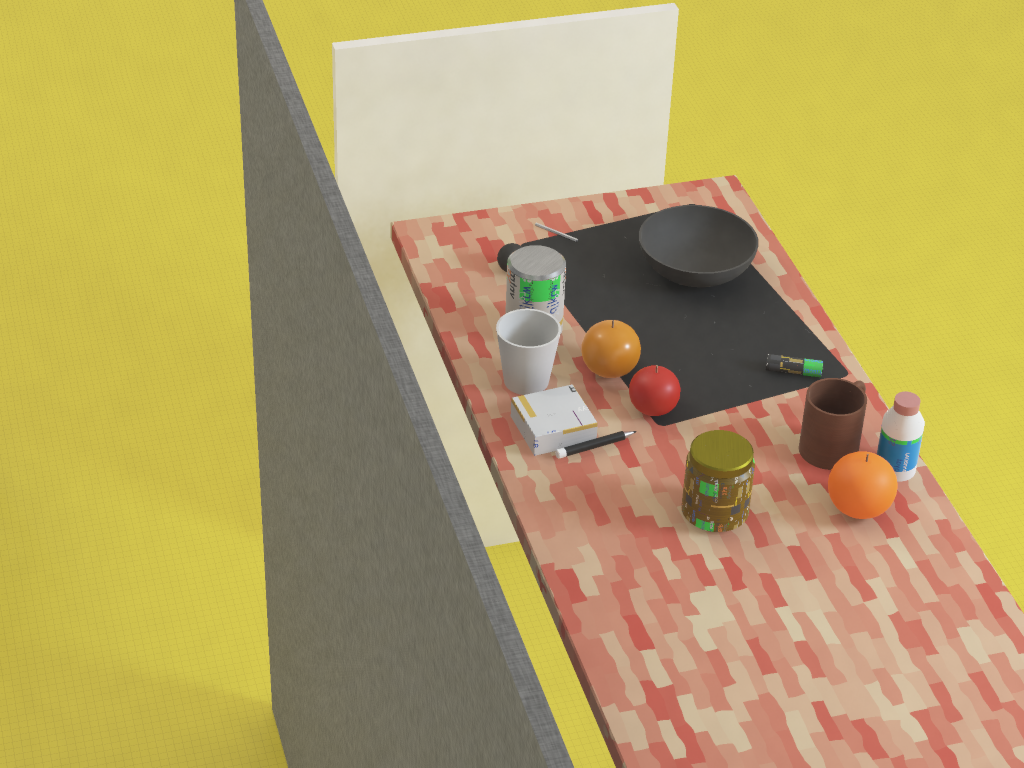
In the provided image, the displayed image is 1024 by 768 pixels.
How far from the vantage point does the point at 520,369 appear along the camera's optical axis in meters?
2.721

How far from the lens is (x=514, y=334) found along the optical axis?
2763 mm

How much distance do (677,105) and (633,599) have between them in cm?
274.8

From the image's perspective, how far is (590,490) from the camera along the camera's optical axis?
2617mm

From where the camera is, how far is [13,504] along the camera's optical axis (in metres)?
3.943

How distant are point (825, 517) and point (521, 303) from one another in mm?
480

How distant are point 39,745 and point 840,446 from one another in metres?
1.512

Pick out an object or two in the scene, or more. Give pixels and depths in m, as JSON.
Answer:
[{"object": "can", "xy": [536, 281], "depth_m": 2.763}, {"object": "battery", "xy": [794, 365], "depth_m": 2.788}]

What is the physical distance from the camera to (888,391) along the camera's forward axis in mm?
4271

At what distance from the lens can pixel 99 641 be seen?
12.091 ft

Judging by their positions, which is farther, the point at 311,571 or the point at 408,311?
the point at 408,311

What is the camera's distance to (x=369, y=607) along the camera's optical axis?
2.472 meters

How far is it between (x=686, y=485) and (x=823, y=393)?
23.7 cm

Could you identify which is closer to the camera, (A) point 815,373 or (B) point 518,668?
(B) point 518,668

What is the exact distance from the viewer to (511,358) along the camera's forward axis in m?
2.714

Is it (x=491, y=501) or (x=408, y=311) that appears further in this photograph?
(x=491, y=501)

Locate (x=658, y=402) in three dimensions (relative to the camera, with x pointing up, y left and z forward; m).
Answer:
(-0.022, -0.178, 2.692)

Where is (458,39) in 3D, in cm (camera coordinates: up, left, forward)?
(50.3, 7.8, 324.1)
